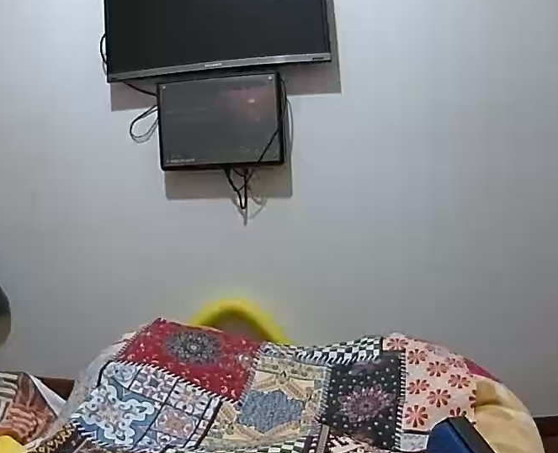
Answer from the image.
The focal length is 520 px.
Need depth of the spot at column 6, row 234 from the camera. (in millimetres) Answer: 1775 mm.
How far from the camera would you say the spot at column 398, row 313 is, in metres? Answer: 1.655 m.
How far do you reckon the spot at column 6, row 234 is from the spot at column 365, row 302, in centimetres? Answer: 133.1 cm.
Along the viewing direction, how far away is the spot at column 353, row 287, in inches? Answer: 65.4 in.
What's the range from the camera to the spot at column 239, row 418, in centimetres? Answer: 81.6 cm.
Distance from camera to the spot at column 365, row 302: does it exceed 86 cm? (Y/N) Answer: Y.
